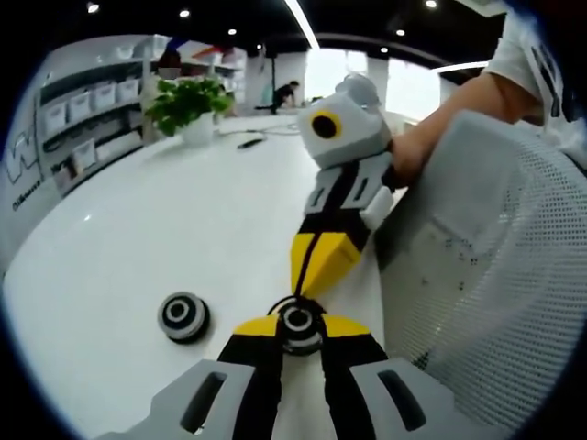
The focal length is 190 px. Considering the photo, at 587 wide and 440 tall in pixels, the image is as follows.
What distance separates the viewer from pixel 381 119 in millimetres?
142

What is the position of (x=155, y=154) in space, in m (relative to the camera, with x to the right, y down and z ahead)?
(-0.609, -0.304, 0.633)

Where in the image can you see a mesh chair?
(495, 276)

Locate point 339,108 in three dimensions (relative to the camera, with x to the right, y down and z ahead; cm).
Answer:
(3.4, -9.5, 13.6)

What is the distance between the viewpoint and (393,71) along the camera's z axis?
3.212 meters

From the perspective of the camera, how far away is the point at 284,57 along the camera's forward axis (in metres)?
3.513

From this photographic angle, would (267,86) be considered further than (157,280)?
Yes

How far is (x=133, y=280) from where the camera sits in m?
0.151

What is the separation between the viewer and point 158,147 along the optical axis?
786mm

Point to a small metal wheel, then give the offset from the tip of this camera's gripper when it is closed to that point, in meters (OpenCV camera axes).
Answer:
(300, 321), offset (-0.002, 0.006, 0.005)

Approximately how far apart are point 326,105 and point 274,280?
0.520 ft

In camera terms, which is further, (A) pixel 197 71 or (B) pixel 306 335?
(A) pixel 197 71

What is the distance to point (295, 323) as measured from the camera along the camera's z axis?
120 millimetres

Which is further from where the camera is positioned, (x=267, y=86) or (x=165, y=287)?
(x=267, y=86)

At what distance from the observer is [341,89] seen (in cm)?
14.3

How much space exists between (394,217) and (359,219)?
0.124 m

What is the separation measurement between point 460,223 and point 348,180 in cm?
11.6

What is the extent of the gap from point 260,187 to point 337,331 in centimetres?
27.5

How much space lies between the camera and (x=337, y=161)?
178 mm
